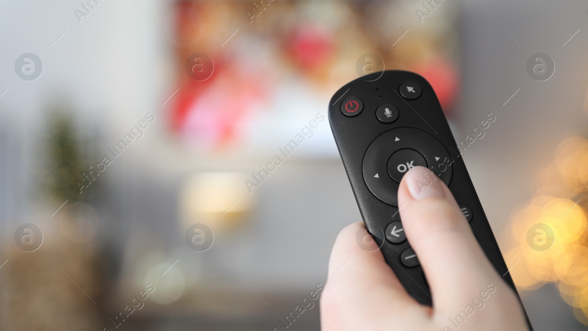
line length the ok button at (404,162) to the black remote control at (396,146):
8 mm.
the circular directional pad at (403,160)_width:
31 mm.
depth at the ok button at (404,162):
201 mm.
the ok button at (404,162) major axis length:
13 mm.
